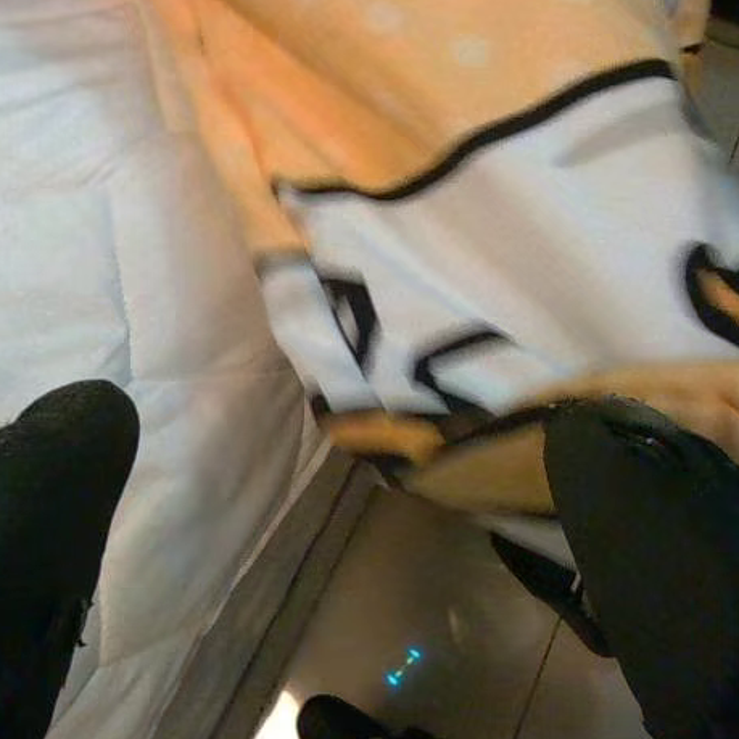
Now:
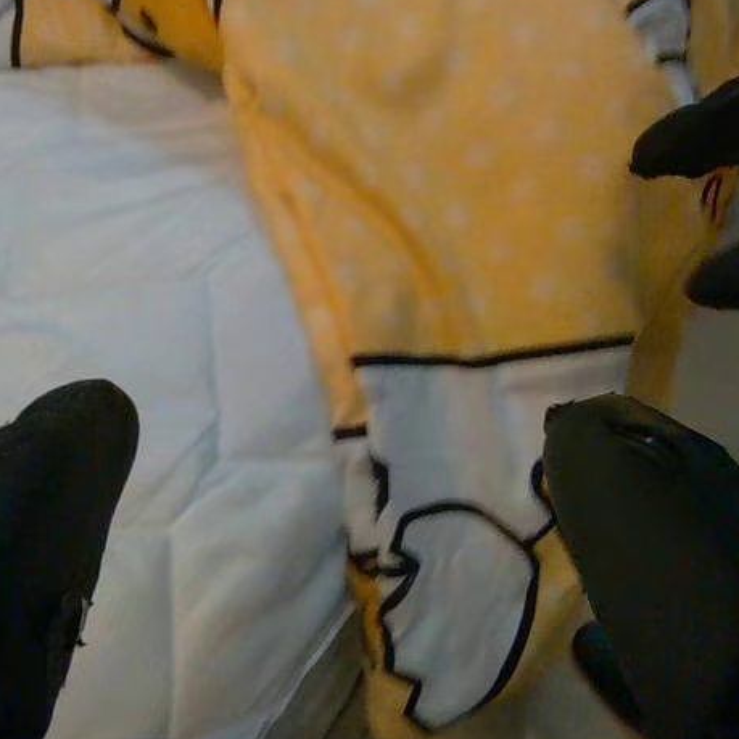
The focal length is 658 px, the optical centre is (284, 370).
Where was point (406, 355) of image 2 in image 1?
hidden
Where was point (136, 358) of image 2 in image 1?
[33, 275]
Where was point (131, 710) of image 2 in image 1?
hidden
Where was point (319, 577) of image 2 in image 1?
[244, 491]
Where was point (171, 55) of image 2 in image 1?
out of view
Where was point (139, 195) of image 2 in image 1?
[23, 93]
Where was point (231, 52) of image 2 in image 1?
out of view
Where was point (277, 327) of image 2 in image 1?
[186, 236]
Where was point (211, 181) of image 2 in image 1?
[105, 75]
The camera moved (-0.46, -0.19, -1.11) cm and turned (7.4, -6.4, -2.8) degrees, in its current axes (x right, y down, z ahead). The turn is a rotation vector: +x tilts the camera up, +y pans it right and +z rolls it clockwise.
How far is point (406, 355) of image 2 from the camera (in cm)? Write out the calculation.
Match in image 1: hidden, so can't triangulate
Depth ≈ 28.7 cm
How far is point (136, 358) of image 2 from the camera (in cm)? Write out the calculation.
Match in image 1: (33, 275)
Lens distortion: small
Corrected for the turn = (33, 275) rotated by (-7.4, 6.4, 2.8) degrees = (119, 353)
Parallax in x = 119 - 136 = -17 px
Pixels from centre = 119 - 284 = -165 px
Depth = (focal length × move right - pixels from centre × move ahead) / parallax = (658 × (-0.46) - (-165) × (-1.11)) / (-17) = (-302.68 - 183.15) / (-17) = -485.83 / (-17) = 28.6 cm
